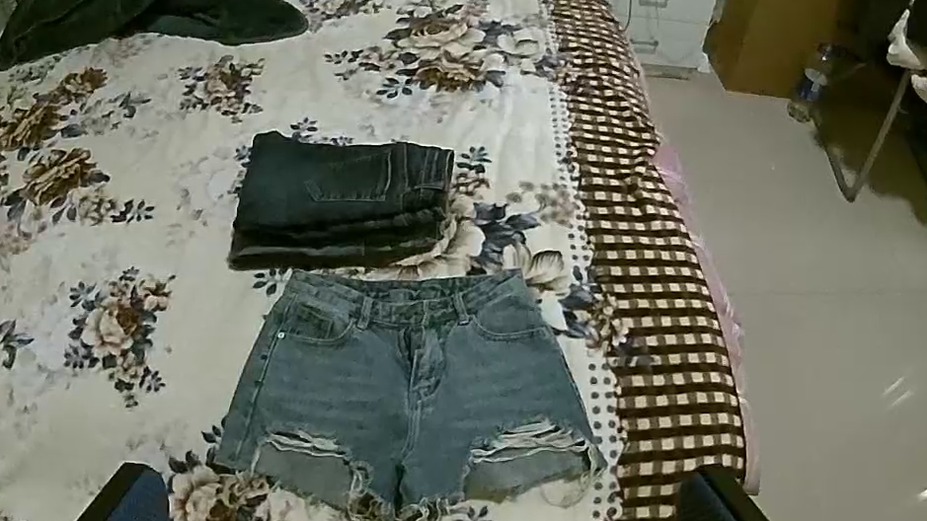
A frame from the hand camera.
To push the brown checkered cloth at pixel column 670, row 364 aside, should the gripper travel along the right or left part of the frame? Right.
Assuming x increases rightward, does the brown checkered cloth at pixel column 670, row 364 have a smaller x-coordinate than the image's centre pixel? No.
